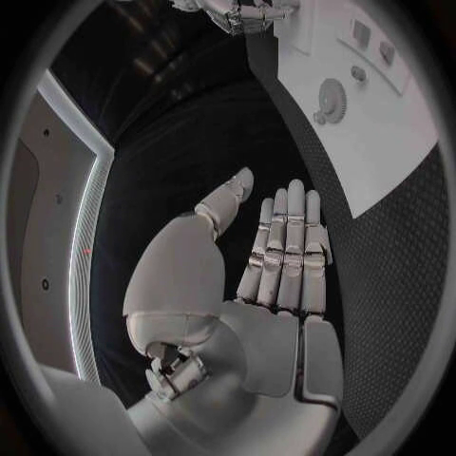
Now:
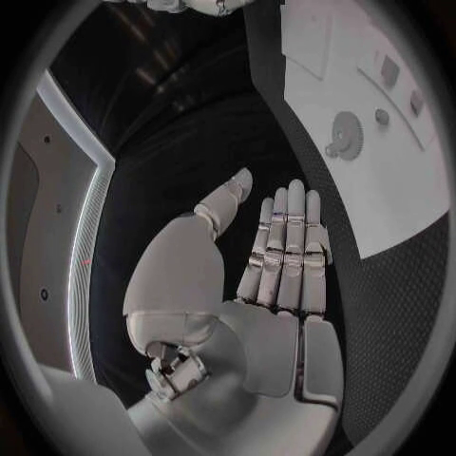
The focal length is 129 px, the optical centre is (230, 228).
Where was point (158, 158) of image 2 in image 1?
[157, 145]
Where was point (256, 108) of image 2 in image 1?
[254, 94]
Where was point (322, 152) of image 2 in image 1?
[311, 120]
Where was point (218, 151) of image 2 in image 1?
[217, 136]
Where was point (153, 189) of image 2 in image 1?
[152, 175]
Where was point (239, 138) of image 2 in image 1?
[237, 122]
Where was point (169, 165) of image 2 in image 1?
[168, 151]
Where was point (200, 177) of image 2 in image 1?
[199, 161]
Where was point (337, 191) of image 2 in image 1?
[327, 156]
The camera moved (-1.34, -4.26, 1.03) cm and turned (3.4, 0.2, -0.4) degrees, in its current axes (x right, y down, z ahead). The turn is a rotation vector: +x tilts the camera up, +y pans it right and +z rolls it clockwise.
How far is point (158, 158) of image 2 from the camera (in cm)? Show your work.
Match in image 1: (157, 145)
Lens distortion: too large to triangulate
Depth by eye ≈ 99.4 cm
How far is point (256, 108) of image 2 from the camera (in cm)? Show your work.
Match in image 1: (254, 94)
Lens distortion: too large to triangulate
Depth by eye ≈ 91.2 cm
